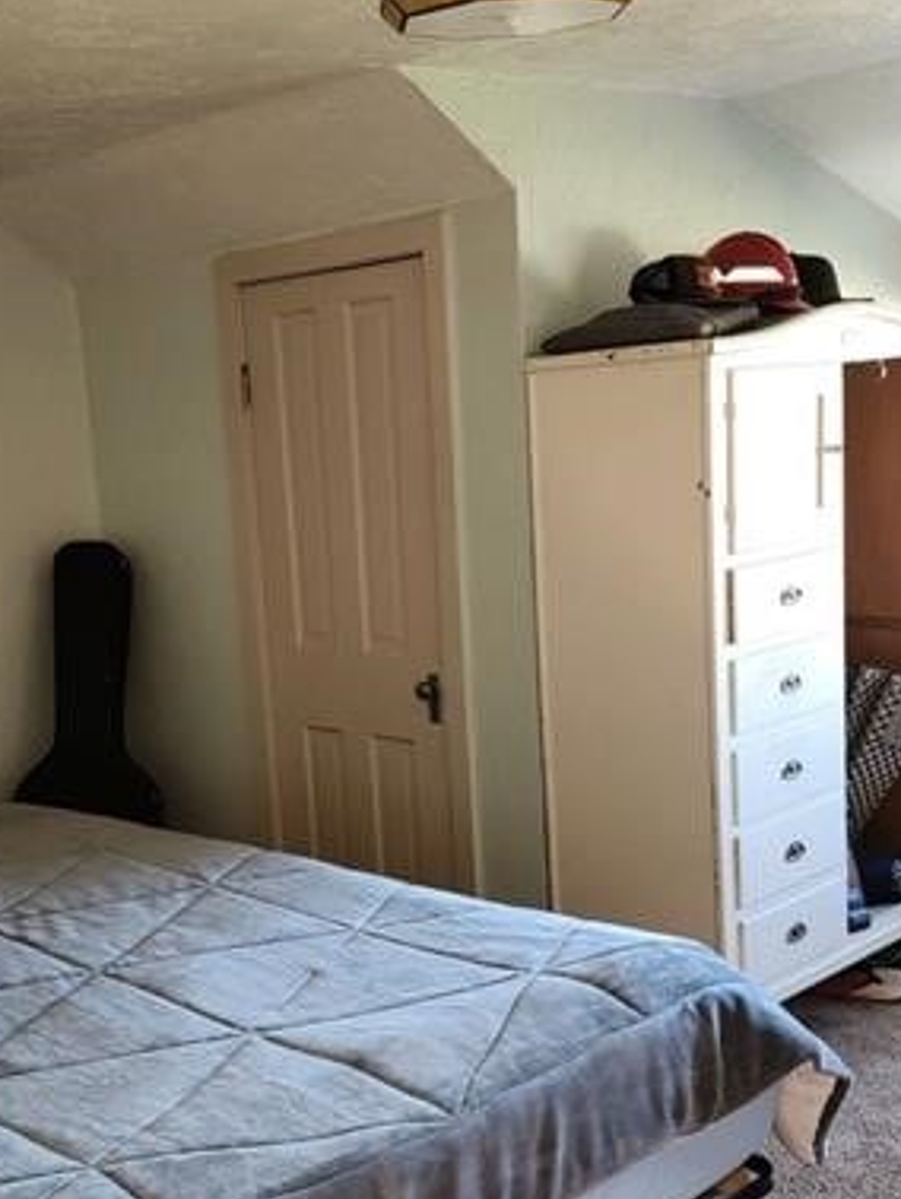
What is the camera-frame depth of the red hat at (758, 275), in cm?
326.0
